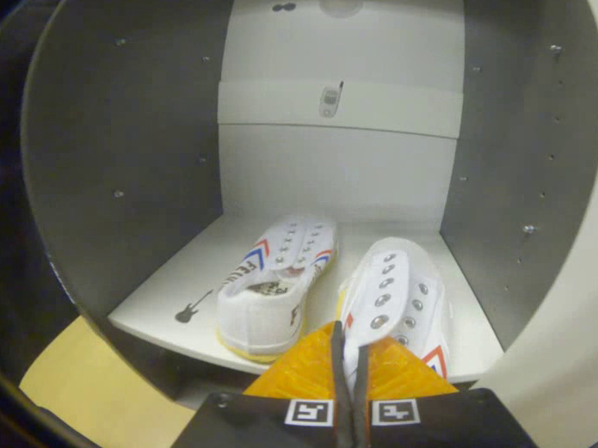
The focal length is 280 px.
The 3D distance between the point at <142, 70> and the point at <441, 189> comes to 418mm.
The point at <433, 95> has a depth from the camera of 310mm.
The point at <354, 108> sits 344mm from the camera.
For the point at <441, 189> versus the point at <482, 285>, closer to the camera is the point at <482, 285>.
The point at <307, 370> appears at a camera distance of 98mm.
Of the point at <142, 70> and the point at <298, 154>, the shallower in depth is the point at <142, 70>.
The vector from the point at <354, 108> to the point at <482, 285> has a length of 296mm.
